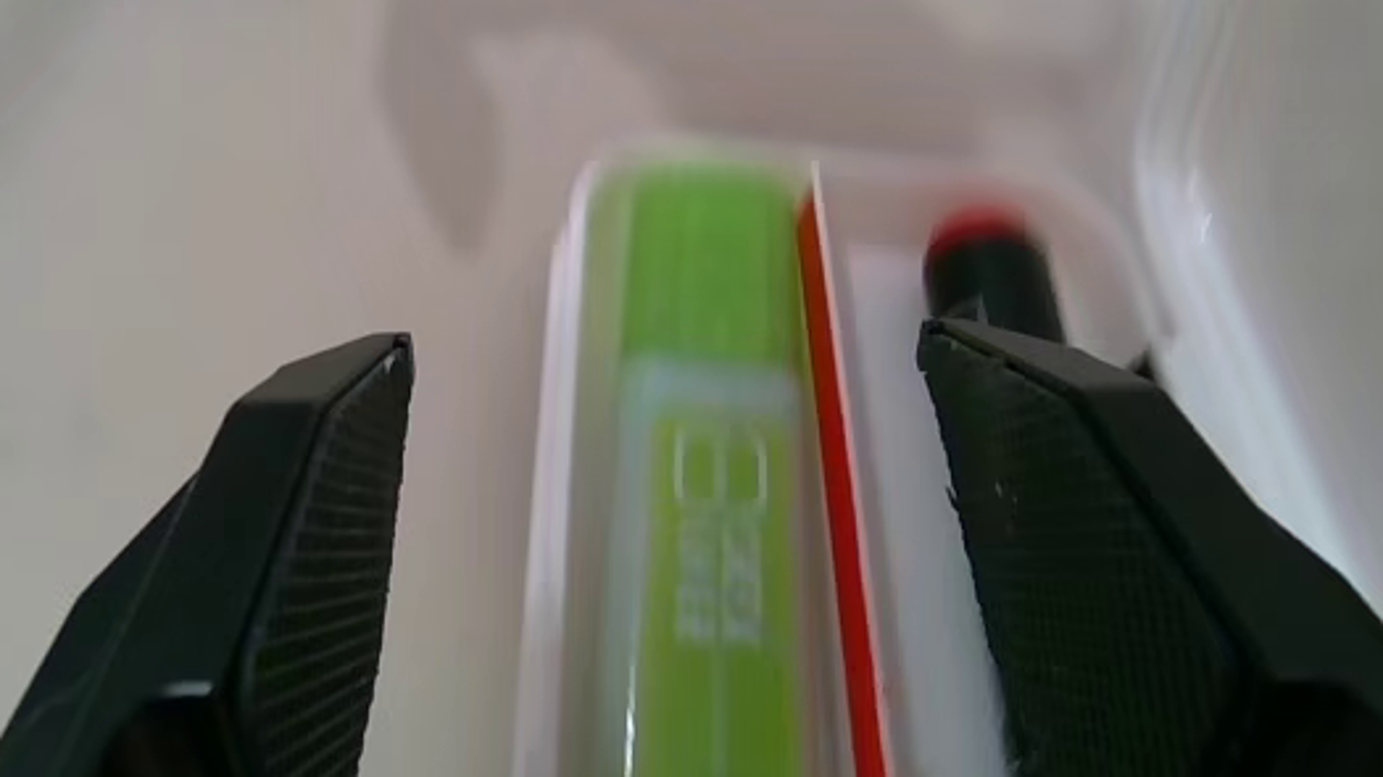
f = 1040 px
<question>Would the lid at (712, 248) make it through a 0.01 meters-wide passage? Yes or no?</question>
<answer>No.</answer>
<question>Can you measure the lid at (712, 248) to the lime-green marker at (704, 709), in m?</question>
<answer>0.067</answer>
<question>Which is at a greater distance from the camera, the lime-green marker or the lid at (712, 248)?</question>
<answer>lid</answer>
